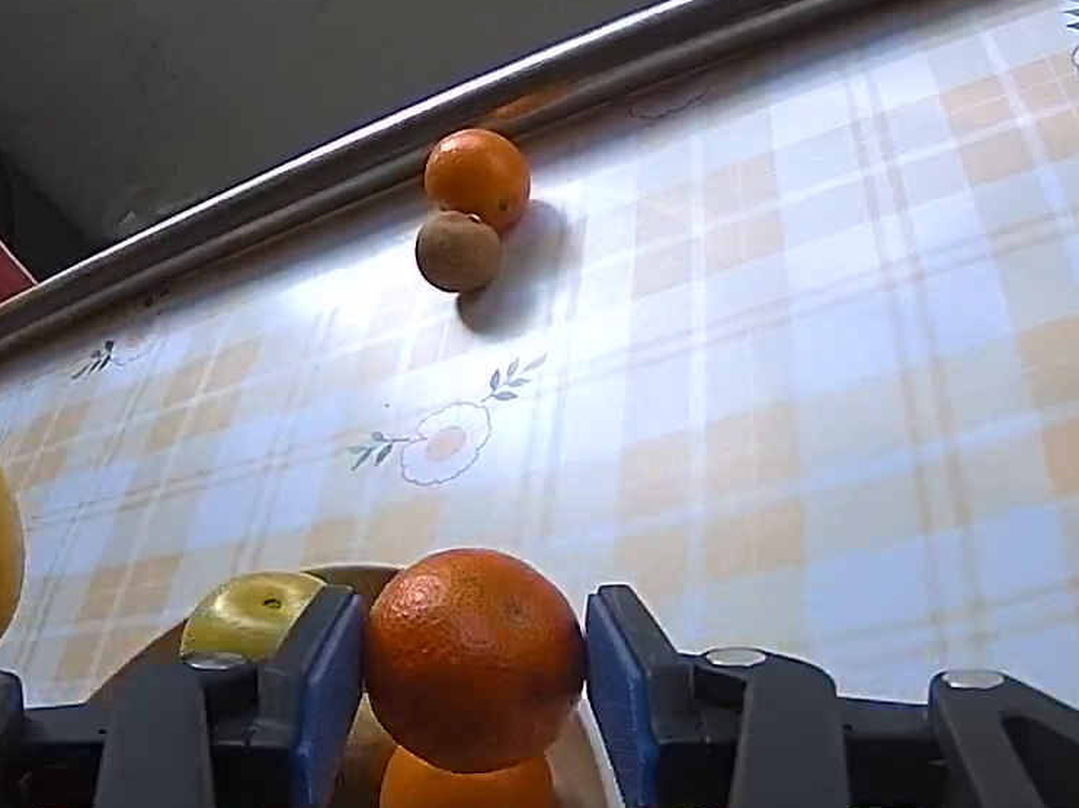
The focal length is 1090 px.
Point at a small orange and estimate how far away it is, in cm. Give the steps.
Pixel: (477, 169)
Edge pixels: (430, 155), (528, 195)
Apparent size = sqrt((528 - 430)**2 + (195 - 155)**2) = 106 px
True size ~ 3.7 cm
Distance = focal length * true size / apparent size = 1090 * 3.7 / 106 = 38.0 cm
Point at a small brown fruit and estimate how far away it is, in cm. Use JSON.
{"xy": [454, 247], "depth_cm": 35.5}
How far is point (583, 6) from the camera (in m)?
1.444
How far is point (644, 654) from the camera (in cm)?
10.9
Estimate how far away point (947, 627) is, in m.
0.197
